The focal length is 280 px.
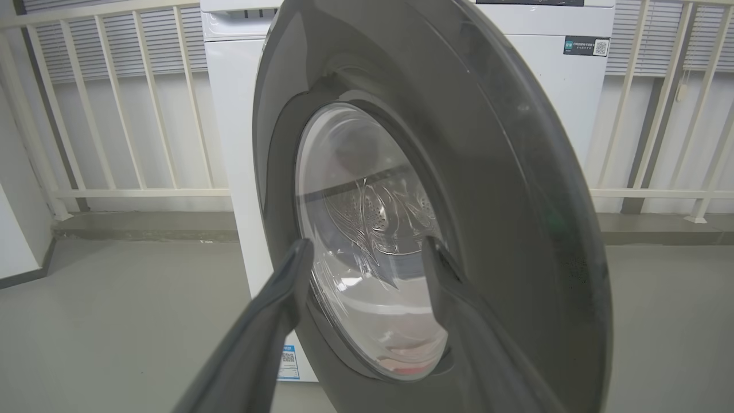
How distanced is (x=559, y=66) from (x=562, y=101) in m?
0.05

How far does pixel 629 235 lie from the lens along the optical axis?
1334mm

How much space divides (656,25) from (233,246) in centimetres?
205.9

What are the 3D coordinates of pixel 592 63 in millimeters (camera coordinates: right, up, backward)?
(322, 226, -384)

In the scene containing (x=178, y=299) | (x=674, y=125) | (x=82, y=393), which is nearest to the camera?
(x=82, y=393)

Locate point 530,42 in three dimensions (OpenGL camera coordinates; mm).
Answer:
(228, 251, -380)

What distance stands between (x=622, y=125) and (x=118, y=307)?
7.019ft

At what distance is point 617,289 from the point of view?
3.481ft

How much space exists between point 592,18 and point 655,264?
1.43 m

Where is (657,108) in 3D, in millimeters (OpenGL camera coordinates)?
(1337, 519, -1215)

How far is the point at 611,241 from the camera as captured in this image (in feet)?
4.32

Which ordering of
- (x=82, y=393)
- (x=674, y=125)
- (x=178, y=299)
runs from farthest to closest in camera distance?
(x=674, y=125), (x=178, y=299), (x=82, y=393)

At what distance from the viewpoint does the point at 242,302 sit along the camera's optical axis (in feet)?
2.87

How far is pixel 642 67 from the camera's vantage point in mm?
1170

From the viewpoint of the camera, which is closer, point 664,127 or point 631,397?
point 631,397

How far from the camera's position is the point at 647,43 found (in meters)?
1.13

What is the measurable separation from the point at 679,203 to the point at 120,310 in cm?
242.7

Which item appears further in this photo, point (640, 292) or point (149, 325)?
point (640, 292)

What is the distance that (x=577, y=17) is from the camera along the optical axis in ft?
1.22

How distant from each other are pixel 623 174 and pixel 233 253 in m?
1.86

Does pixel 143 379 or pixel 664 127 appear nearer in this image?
pixel 143 379

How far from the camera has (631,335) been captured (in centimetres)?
84.2

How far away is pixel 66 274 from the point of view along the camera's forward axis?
0.94 m
